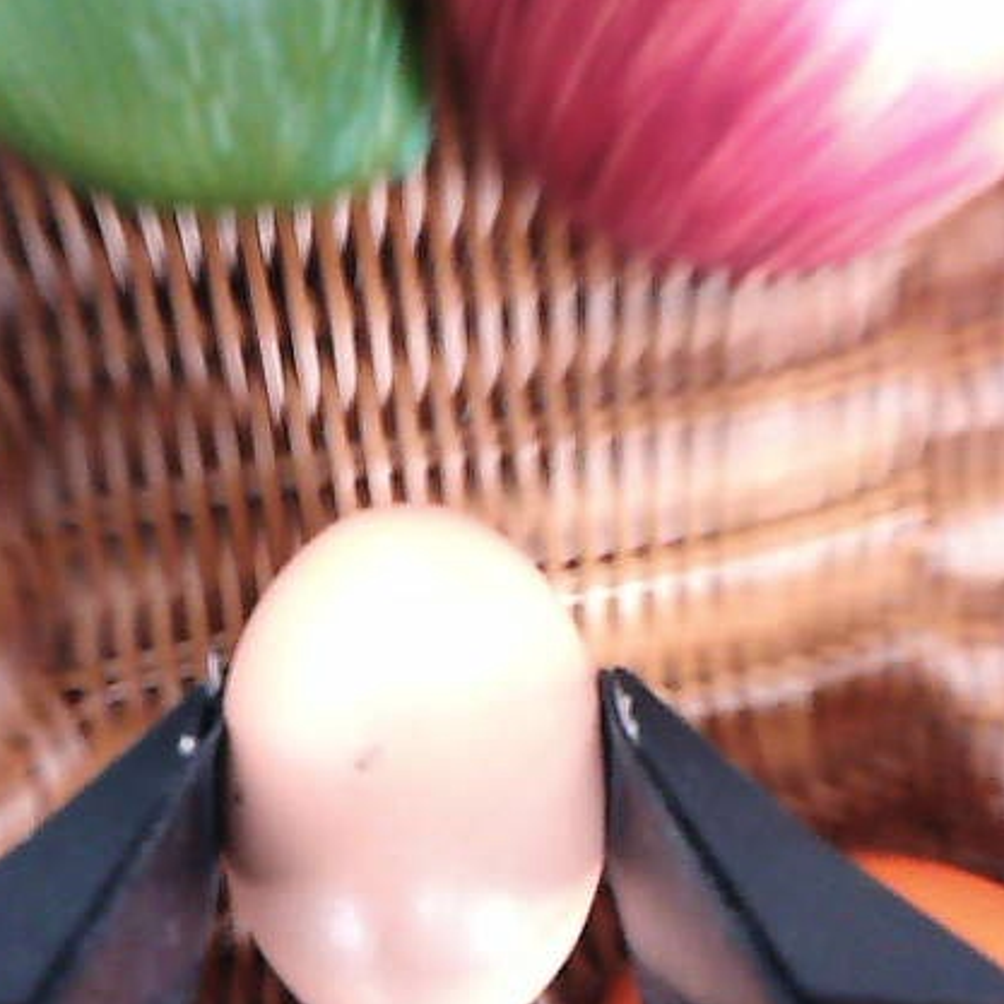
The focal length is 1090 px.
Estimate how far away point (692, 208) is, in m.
0.10
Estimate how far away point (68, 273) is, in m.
0.15
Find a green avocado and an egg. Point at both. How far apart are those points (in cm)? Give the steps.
Green avocado: pixel (191, 39), depth ≈ 10.4 cm
Egg: pixel (417, 798), depth ≈ 10.2 cm
Difference across the image ≈ 7.5 cm
Depth difference = 10.4 - 10.2 = 0.2 cm
Distance = sqrt(difference across the image^2 + depth difference^2) = sqrt(7.5^2 + 0.2^2) = 7.5 cm
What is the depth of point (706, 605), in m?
0.17
